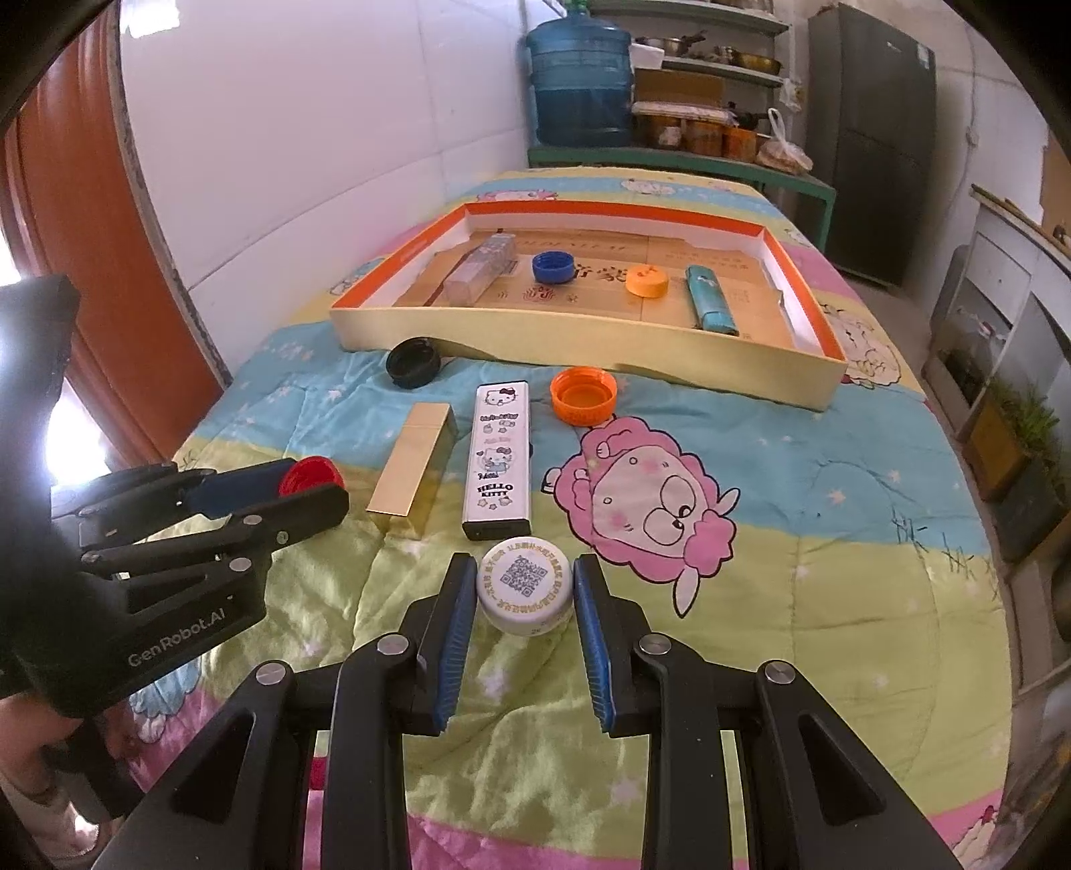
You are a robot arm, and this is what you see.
Input: Does the orange cap at 582,394 fail to be farther from the lens than the white round lid?
Output: no
Input: Suppose each object is pasted where the other one was. Is the black cap at 414,363 now to the right or left of the orange cap at 582,394?
Output: right
Input: If the box drawn around the black cap at 414,363 is expanded until it covers the orange cap at 582,394 too, which vertical edge of the box stays where it was, the left or right one?
Output: left
Input: After applying np.flipud to the image, which would appear higher, the white round lid or the orange cap at 582,394?
Output: the white round lid
